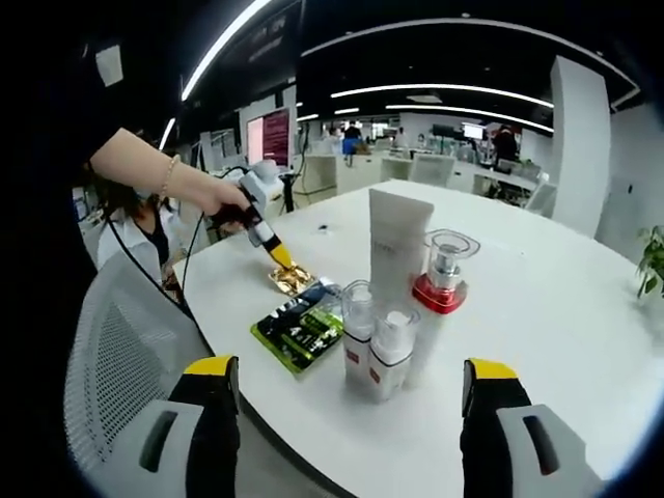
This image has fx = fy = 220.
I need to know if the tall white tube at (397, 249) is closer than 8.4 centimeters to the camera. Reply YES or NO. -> NO
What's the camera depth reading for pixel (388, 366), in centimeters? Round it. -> 15 centimeters
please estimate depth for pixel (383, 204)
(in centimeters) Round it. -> 17 centimeters
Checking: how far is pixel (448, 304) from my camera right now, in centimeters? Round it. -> 14 centimeters
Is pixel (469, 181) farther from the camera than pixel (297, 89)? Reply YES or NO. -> NO
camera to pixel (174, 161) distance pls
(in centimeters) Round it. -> 25 centimeters
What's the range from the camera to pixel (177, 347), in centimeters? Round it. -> 21 centimeters
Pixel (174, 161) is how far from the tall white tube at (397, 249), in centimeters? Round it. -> 37 centimeters
